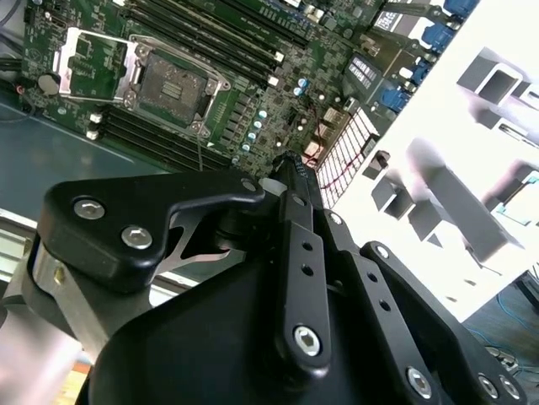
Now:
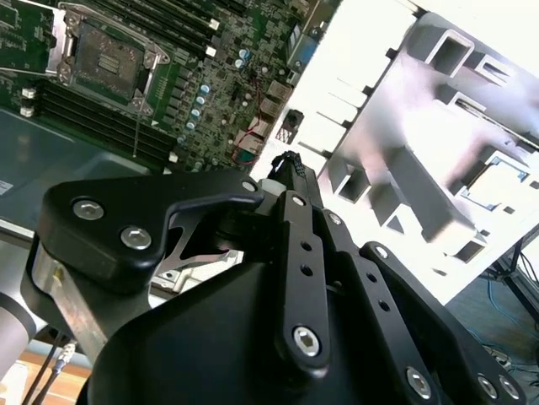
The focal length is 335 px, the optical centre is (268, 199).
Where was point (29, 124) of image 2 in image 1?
[93, 146]
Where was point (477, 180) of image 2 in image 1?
[513, 198]
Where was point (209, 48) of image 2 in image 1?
[271, 78]
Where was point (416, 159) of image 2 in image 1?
[458, 179]
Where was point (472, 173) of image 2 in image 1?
[509, 191]
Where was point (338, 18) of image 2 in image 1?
[433, 74]
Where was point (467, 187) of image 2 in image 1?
[504, 204]
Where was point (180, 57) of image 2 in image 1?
[240, 84]
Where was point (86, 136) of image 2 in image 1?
[143, 156]
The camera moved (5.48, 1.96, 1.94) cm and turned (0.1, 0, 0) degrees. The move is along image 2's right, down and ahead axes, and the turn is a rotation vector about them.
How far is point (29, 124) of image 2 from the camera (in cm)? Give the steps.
Same point in image 1: (93, 146)
Lens distortion: small
Corrected for the turn = (93, 146) rotated by (-0.1, 0, 0) degrees = (93, 147)
Parallax in x = 93 − 29 = 64 px
Pixels from centre = 93 − 268 = -175 px
Depth = (focal length × move right − pixels from centre × move ahead) ÷ parallax = (335 × 5.48 − (-175) × 1.94) ÷ 64 = (1835.8 − (-339.5)) ÷ 64 = 2175.3 ÷ 64 = 34.0 cm
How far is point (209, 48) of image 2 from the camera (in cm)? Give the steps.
Same point in image 1: (271, 78)
Lens distortion: small
Corrected for the turn = (271, 78) rotated by (-0.1, 0, 0) degrees = (271, 79)
Parallax in x = 271 − 209 = 62 px
Pixels from centre = 271 − 268 = 3 px
Depth = (focal length × move right − pixels from centre × move ahead) ÷ parallax = (335 × 5.48 − 3 × 1.94) ÷ 62 = (1835.8 − 5.82) ÷ 62 = 1829.98 ÷ 62 = 29.5 cm
